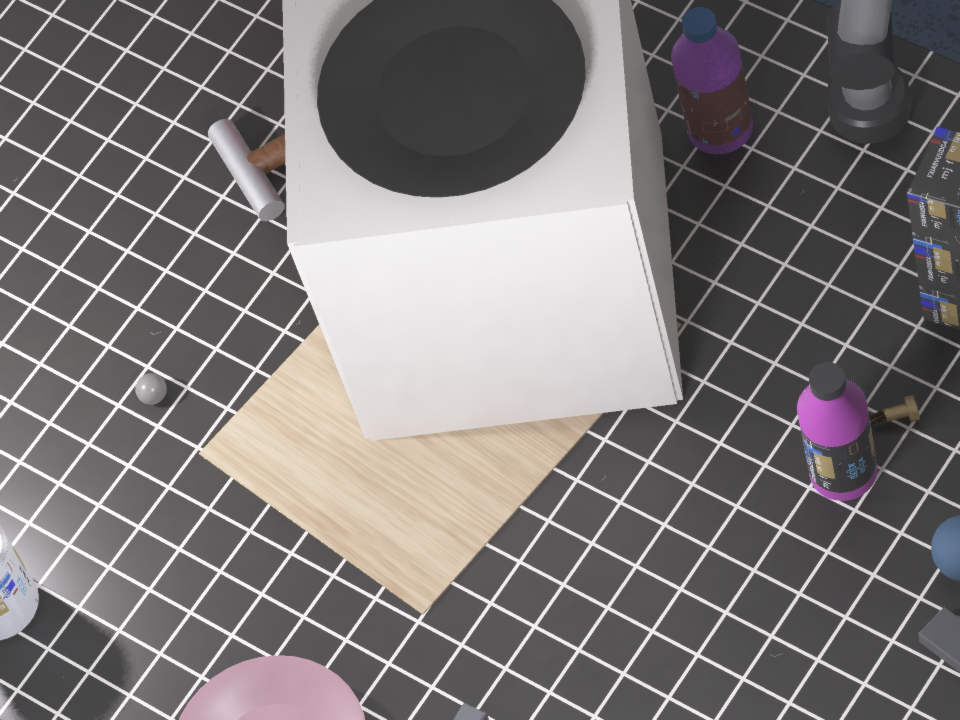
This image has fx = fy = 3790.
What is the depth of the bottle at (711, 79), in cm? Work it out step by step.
True size ~ 6.1 cm
Edge pixels: (677, 87), (743, 73)
Size in pixels = sqrt((743 - 677)**2 + (87 - 73)**2) = 67 px
Depth = focal length * true size / size in pixels = 3790 * 6.1 / 67 = 345.1 cm
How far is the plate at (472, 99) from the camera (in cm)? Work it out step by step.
True size ~ 22.2 cm
Edge pixels: (317, 99), (581, 99)
Size in pixels = 581 - 317 = 264 px
Depth = focal length * true size / size in pixels = 3790 * 22.2 / 264 = 318.7 cm
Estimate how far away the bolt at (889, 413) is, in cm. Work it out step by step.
True size ~ 4.2 cm
Edge pixels: (870, 419), (917, 407)
Size in pixels = sqrt((917 - 870)**2 + (419 - 407)**2) = 49 px
Depth = focal length * true size / size in pixels = 3790 * 4.2 / 49 = 324.9 cm
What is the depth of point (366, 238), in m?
3.089
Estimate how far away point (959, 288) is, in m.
3.270
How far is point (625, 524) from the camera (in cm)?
329.3
